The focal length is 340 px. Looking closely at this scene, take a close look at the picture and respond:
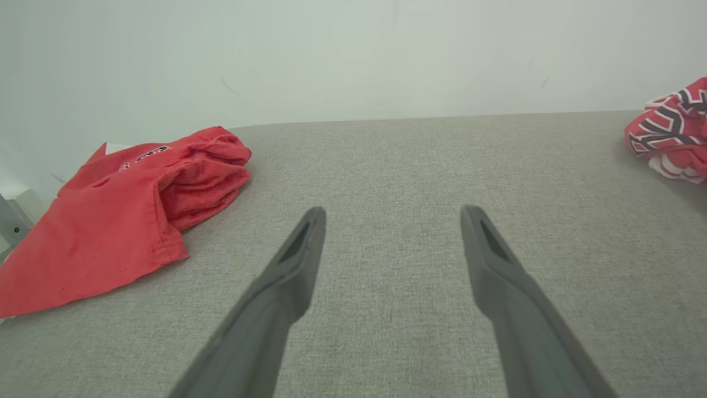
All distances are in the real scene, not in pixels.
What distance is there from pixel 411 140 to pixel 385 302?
22.8 centimetres

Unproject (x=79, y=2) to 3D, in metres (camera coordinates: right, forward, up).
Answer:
(-0.482, 0.616, 0.346)

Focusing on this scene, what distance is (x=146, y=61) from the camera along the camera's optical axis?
656mm

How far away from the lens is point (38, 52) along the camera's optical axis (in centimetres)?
67.2

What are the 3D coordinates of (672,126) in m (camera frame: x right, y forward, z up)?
(0.267, 0.246, 0.062)

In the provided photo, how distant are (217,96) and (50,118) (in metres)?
0.38

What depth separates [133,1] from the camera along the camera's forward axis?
605 millimetres

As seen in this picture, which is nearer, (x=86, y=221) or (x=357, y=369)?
(x=357, y=369)

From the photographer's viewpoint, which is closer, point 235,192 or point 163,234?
point 163,234

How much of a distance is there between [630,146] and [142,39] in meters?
0.78

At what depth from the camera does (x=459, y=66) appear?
589mm

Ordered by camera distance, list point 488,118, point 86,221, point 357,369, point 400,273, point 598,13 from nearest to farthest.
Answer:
point 357,369
point 400,273
point 86,221
point 488,118
point 598,13

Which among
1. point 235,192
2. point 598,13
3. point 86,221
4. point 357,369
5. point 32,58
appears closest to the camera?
point 357,369

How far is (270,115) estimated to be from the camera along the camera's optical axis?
26.82 inches

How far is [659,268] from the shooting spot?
19.6 centimetres

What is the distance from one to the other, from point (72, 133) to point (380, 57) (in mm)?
673

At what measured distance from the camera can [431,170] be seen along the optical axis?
0.32 metres

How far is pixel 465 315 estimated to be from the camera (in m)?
0.20

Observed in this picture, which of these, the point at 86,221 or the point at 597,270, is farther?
the point at 86,221

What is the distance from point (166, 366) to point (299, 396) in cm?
8.6

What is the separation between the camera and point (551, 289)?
7.80 inches

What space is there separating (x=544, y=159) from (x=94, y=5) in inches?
30.40

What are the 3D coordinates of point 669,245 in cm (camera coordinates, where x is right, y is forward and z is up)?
(22.6, 20.9, -3.3)
